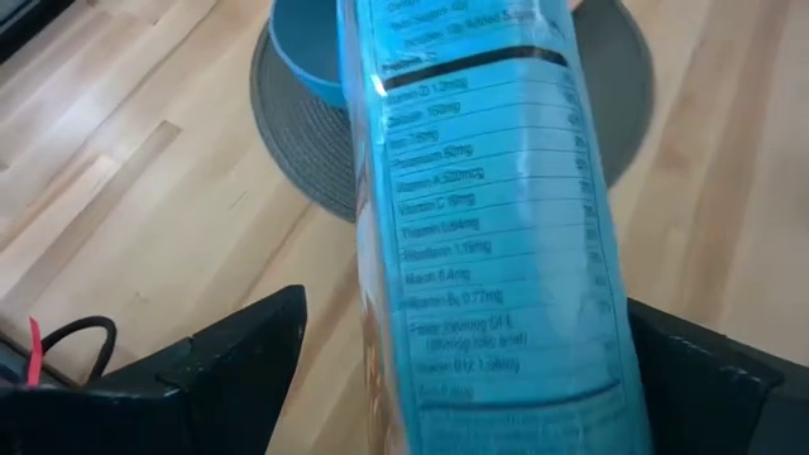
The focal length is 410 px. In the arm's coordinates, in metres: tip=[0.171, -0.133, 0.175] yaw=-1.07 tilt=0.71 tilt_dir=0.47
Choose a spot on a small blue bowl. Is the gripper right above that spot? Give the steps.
Small blue bowl: pixel (298, 37)
Where the gripper would land: (417, 355)
Gap right in the picture: about -0.094 m
Gap up in the picture: about 0.234 m
Picture right, in the arm's axes = (cos(yaw), sin(yaw)) = (cos(-1.07), sin(-1.07)) = (0.480, -0.877)
Picture up, in the arm's axes = (-sin(yaw), cos(yaw)) = (0.877, 0.480)
Move = gap right * picture right + gap up * picture up = -0.094 * (0.480, -0.877) + 0.234 * (0.877, 0.480) = (0.160, 0.195) m
New position = tip + move = (0.171, -0.133) + (0.160, 0.195) = (0.331, 0.062) m
Length of the move = sqrt(0.160^2 + 0.195^2) = 0.252 m
Lined up (within 0.02 m)? 0.252 >= 0.02, so no
